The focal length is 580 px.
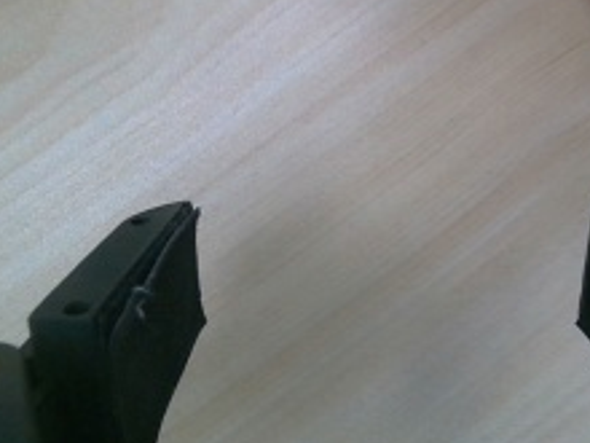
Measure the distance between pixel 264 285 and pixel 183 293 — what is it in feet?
0.198

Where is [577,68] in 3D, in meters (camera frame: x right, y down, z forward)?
(0.081, -0.044, 0.159)

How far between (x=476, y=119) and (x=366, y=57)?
0.035 m

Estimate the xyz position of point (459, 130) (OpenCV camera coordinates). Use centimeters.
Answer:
(4.5, -2.5, 15.6)

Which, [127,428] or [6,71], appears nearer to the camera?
[127,428]

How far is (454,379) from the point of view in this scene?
15.7 cm

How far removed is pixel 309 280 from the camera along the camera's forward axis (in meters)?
0.153

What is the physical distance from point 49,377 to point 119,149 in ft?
0.293

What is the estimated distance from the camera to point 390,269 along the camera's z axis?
6.10 inches

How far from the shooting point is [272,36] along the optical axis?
0.152 m

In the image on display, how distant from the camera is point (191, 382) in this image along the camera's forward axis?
5.95 inches

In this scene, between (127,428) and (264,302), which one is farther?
(264,302)

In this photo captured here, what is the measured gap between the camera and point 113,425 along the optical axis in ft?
0.232

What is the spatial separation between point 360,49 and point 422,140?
0.030 meters

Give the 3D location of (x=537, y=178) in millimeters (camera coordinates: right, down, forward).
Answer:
(68, -12, 158)

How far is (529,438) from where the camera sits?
0.158 metres

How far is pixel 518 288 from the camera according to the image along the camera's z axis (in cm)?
15.8

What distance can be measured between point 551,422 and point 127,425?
0.425ft

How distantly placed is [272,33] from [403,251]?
6.7 cm

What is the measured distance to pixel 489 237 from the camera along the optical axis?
15.7 cm

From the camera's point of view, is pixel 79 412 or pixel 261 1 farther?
pixel 261 1
